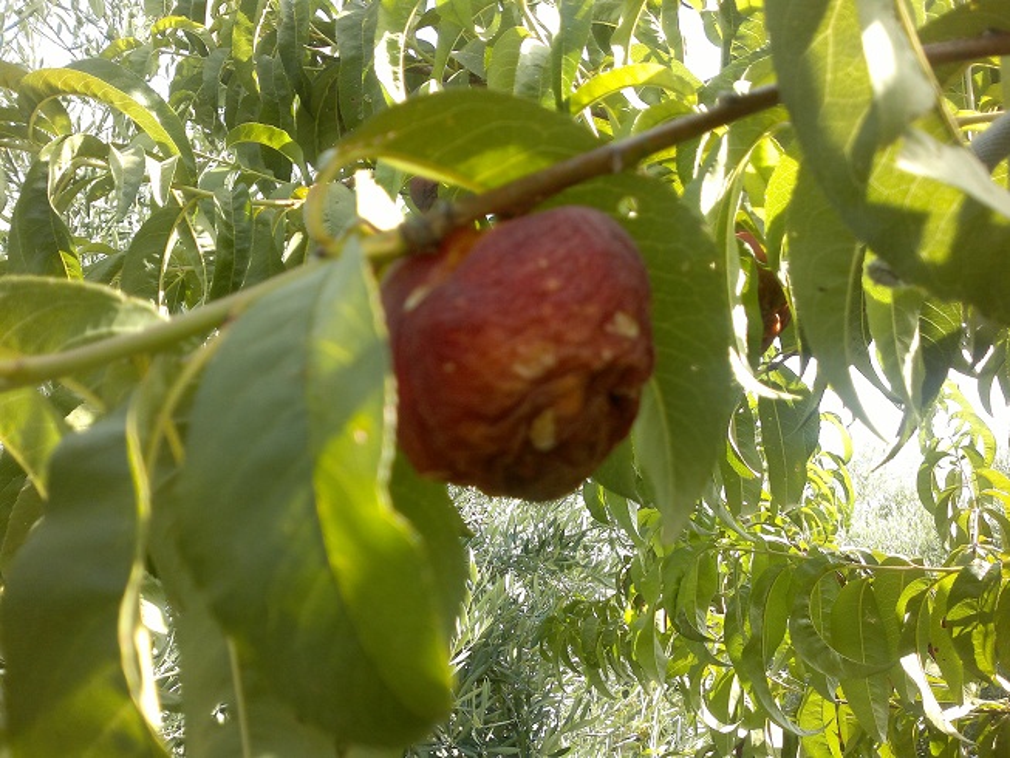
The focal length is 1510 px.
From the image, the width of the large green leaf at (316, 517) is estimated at 4.1cm.
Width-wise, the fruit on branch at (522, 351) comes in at 5.1cm.
